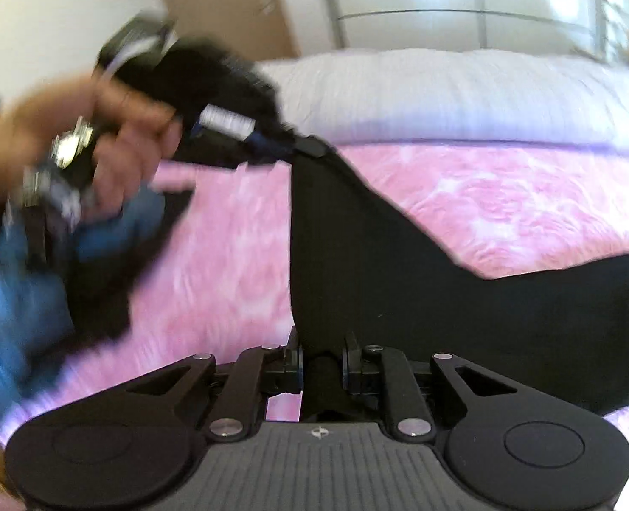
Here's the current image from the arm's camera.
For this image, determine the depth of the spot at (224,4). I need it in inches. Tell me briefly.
67.6 inches from the camera.

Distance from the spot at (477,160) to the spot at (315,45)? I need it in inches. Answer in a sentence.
My estimate is 70.2 inches.

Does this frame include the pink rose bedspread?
Yep

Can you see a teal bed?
Nope

